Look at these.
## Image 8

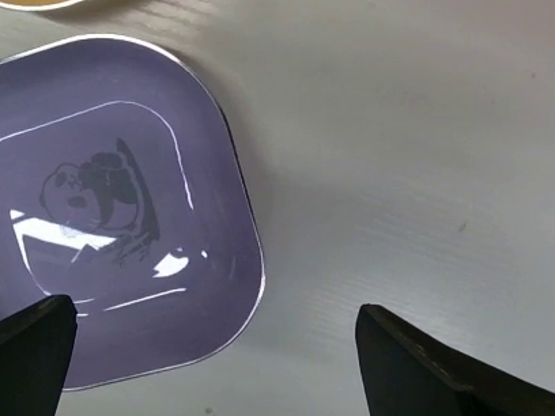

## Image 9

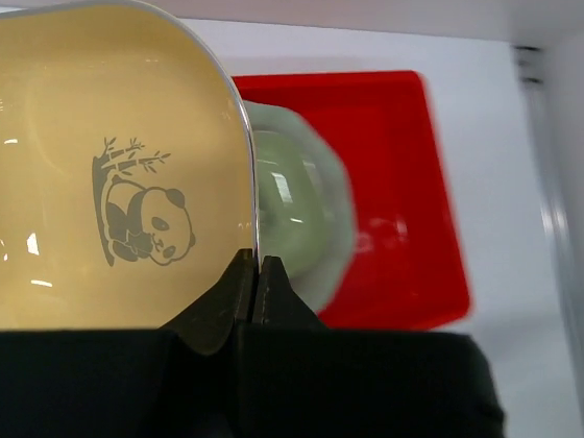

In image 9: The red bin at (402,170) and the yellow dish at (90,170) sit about 41.5 cm from each other.
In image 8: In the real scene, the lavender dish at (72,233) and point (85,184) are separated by 2.5 cm, point to point.
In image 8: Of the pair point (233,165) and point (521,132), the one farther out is point (521,132).
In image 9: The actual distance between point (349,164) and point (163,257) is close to 37.6 cm.
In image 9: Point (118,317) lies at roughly 17.6 cm from the camera.
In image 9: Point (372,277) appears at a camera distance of 51.0 cm.
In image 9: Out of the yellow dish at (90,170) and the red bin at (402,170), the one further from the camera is the red bin.
